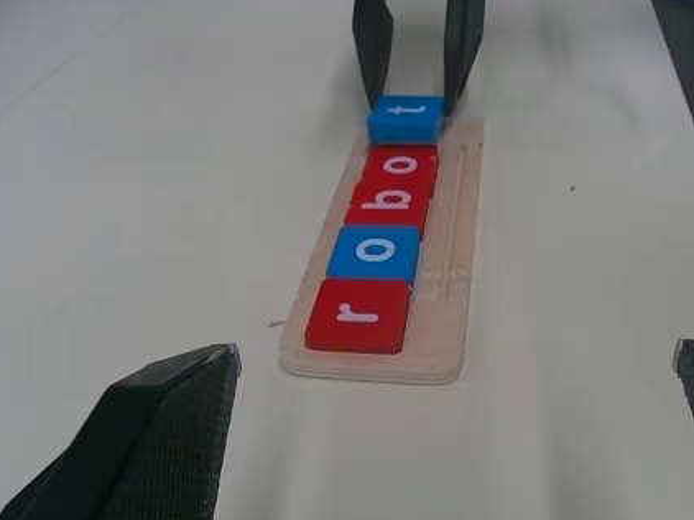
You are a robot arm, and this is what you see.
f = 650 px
<question>Is the breadth of the red block located at 359,316 smaller than 4.9 cm?</question>
<answer>yes</answer>
<question>Find the depth of the red block located at 359,316. A rough figure will do.</question>
<answer>21 cm</answer>
